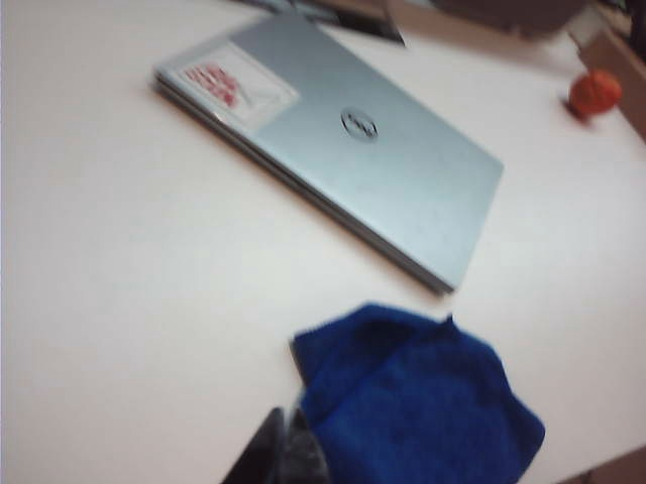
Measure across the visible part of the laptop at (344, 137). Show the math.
Actual size ≈ 32.1 cm
Edges: (210, 39), (479, 235)
Apparent size = sqrt((479 - 210)^2 + (235 - 39)^2) = 333 px
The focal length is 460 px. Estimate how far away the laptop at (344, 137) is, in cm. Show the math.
Depth = focal length * actual size / apparent size = 460 * 32.1 / 333 = 44.3 cm
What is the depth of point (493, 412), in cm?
33.8
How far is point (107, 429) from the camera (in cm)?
24.2
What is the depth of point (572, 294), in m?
0.488
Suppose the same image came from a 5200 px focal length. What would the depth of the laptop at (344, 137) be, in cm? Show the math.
Depth = focal length * actual size / apparent size = 5200 * 32.1 / 333 = 501.3 cm
